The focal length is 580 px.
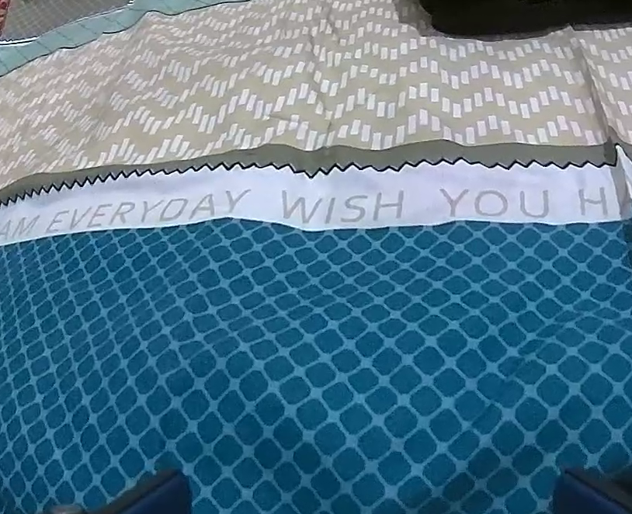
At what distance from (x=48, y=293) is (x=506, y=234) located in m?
0.243

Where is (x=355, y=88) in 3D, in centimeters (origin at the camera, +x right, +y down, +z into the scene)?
(2.4, -11.1, 37.1)

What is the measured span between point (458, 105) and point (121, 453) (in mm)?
268

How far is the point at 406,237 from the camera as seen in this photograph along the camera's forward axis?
0.277 m

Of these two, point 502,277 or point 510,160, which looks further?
point 510,160

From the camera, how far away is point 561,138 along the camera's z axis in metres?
0.300

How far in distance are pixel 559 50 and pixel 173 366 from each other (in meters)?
0.326

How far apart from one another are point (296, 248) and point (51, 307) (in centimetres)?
13.6

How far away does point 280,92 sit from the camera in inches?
14.83

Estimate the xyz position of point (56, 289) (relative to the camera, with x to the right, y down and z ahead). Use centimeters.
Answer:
(-14.5, 1.4, 29.9)

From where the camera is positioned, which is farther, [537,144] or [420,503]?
[537,144]

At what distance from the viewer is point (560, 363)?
19.6 centimetres

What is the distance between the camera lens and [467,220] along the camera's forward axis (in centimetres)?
27.1

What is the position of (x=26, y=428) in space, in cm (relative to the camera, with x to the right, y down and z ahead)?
(-13.7, 7.4, 23.8)

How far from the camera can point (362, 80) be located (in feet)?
1.232

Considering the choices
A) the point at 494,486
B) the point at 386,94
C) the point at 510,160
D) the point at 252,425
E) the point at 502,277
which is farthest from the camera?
the point at 386,94

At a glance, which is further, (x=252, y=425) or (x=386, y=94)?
(x=386, y=94)

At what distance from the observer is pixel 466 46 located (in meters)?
0.388

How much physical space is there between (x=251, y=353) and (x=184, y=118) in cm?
22.1

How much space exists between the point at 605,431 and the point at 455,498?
5.9 centimetres

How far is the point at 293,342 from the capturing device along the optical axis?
235mm

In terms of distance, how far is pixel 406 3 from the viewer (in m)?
0.450

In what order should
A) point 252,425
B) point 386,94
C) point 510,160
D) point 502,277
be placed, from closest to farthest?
point 252,425 → point 502,277 → point 510,160 → point 386,94
